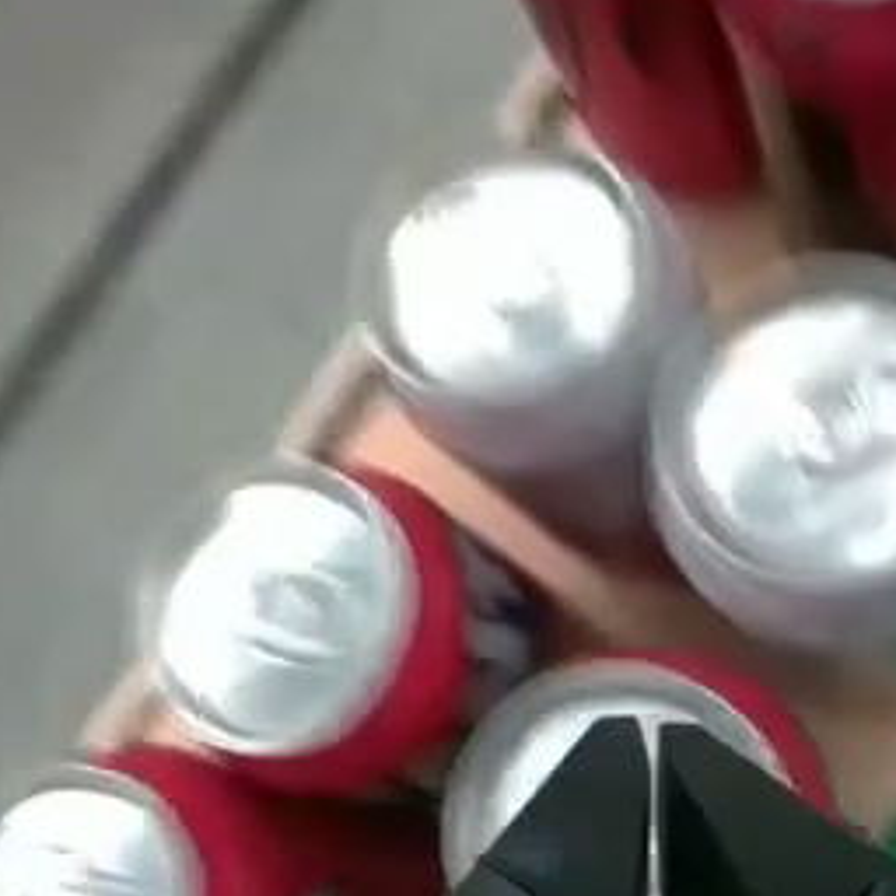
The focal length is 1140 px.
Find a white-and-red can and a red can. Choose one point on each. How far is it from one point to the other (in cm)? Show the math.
White-and-red can: at (159, 887), depth ≈ 19.8 cm
Red can: at (337, 624), depth ≈ 19.8 cm
Difference in the image plane ≈ 5.6 cm
Depth difference = 19.8 − 19.8 = 0.0 cm
Total distance = √(difference in the image plane² + depth difference²) = √(5.6² + 0.0²) = 5.6 cm
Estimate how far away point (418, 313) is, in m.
0.206
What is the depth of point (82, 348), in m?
1.579
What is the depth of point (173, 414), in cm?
150.2
